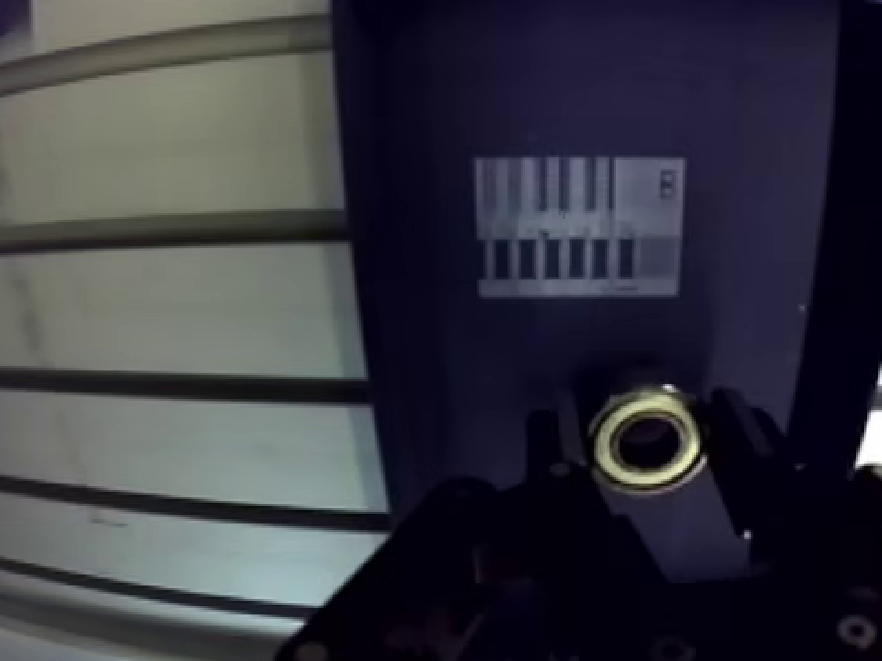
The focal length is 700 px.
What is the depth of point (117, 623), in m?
0.252
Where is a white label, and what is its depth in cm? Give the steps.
Location: (578, 215)
Endpoints: (476, 226), (682, 226)
Apparent size = 682 − 476 = 206 px
Physical size ≈ 5.0 cm
Depth = focal length × physical size / apparent size = 700 × 5.0 / 206 = 17.0 cm
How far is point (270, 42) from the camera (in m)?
0.154
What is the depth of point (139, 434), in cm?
20.6
